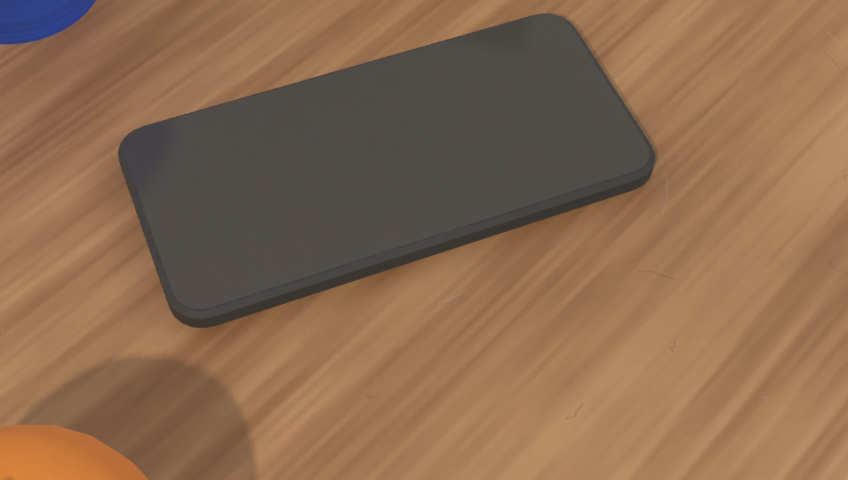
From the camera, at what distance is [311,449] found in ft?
1.126

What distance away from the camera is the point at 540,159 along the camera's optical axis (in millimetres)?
390

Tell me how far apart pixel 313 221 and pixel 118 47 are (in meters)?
0.101

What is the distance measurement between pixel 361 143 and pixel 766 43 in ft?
0.465

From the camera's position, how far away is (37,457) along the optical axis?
10.75 inches

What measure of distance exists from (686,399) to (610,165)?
0.076 meters

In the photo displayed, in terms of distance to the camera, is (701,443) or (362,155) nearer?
(701,443)

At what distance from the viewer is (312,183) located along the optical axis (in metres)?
0.383

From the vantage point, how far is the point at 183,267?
1.199 ft

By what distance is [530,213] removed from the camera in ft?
1.248

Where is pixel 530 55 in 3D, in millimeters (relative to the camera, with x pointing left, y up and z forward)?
(-34, 59, 414)

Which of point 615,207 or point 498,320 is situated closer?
point 498,320

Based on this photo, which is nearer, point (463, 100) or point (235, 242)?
point (235, 242)

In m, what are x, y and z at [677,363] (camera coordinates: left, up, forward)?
(-0.070, -0.034, 0.360)

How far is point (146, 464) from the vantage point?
34.0cm

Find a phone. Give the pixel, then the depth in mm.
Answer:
(377, 166), 387 mm

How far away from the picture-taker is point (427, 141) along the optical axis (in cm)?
39.3
